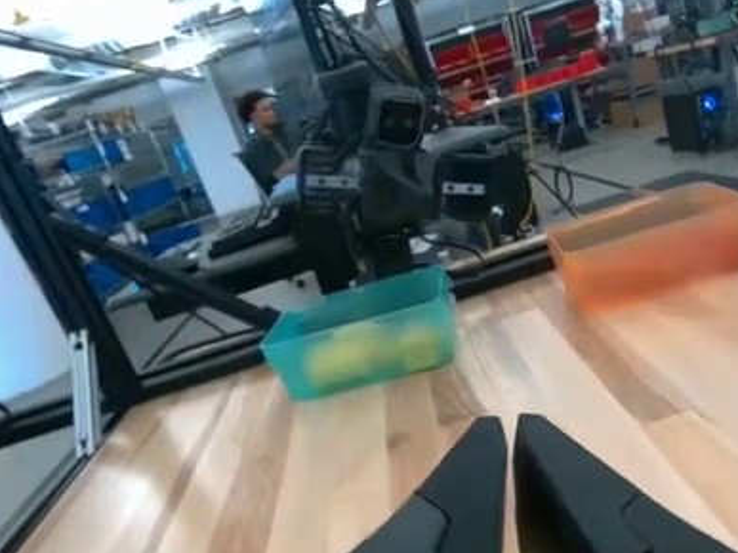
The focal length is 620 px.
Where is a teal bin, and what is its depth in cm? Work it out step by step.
Pixel: (374, 334)
Edges: (267, 360), (455, 311)
Size in pixels = sqrt((455 - 267)^2 + (360 - 311)^2) = 194 px
True size: about 18.8 cm
Depth = focal length * true size / size in pixels = 620 * 18.8 / 194 = 60.1 cm
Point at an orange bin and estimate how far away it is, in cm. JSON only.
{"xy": [666, 239], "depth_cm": 61.1}
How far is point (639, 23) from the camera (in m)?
4.21
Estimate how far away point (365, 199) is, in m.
0.56
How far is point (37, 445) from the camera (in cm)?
73.5
